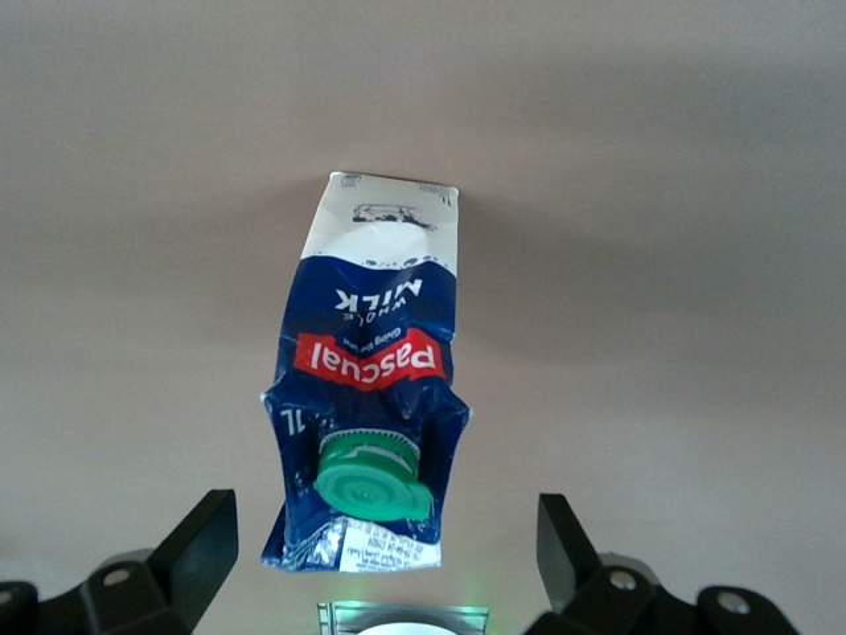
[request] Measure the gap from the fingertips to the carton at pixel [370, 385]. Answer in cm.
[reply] The carton at pixel [370, 385] is 3.9 cm away.
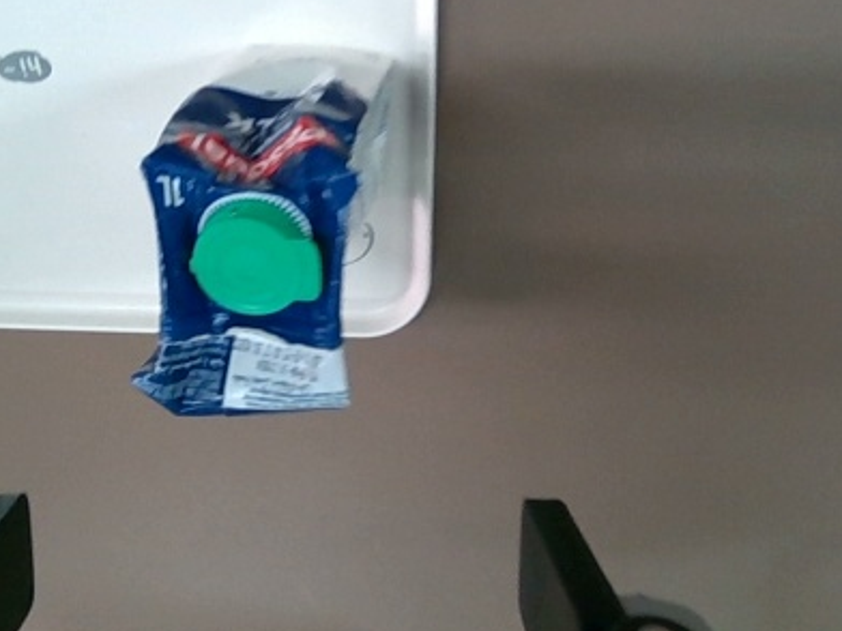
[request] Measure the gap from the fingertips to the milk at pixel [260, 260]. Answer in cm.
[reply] The milk at pixel [260, 260] is 10.6 cm away.
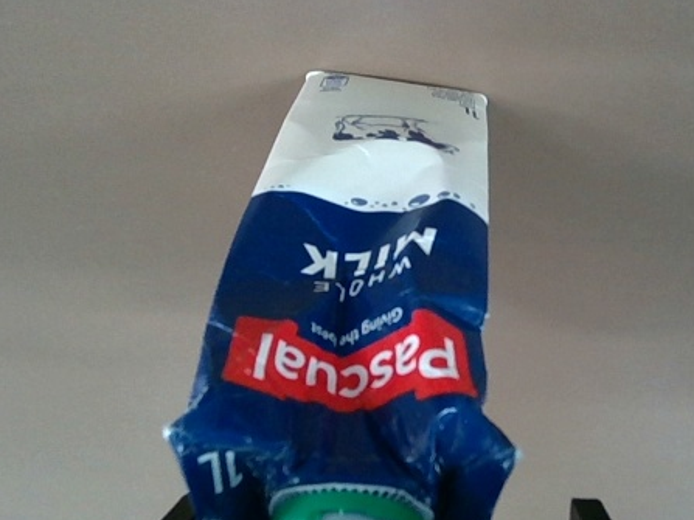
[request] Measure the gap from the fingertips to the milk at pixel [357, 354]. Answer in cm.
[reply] The milk at pixel [357, 354] is 6.1 cm away.
